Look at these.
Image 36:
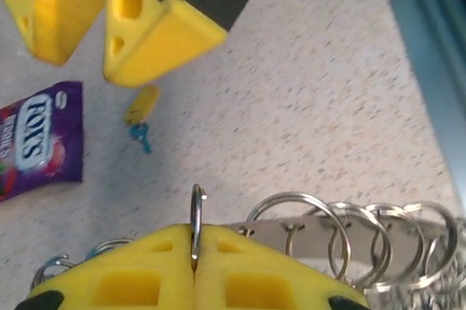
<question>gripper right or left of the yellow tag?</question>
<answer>Right.</answer>
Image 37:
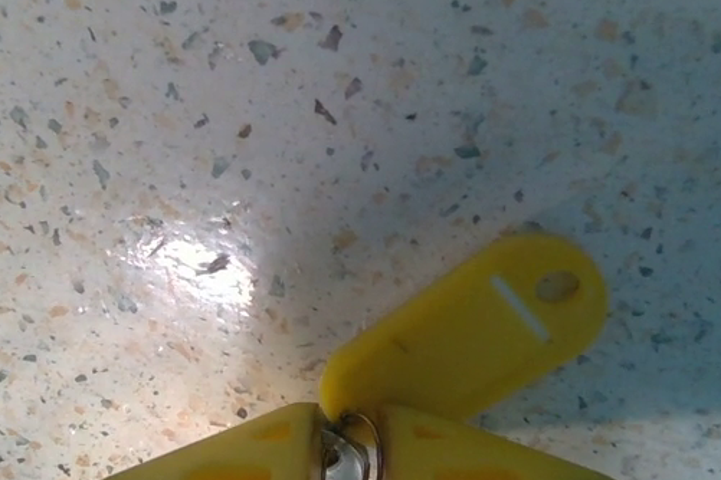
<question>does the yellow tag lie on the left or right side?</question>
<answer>Right.</answer>
